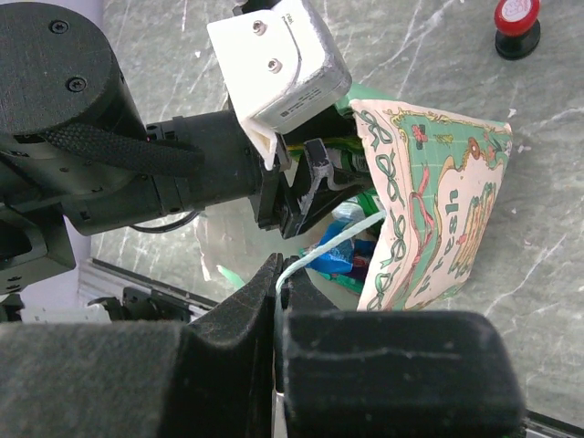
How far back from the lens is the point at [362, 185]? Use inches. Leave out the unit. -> 10.7
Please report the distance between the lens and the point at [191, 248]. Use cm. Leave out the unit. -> 65.8
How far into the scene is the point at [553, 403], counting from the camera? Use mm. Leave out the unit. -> 371
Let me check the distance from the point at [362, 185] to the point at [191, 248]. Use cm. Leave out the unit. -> 46.6
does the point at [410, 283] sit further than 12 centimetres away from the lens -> Yes
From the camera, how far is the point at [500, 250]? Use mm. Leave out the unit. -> 395
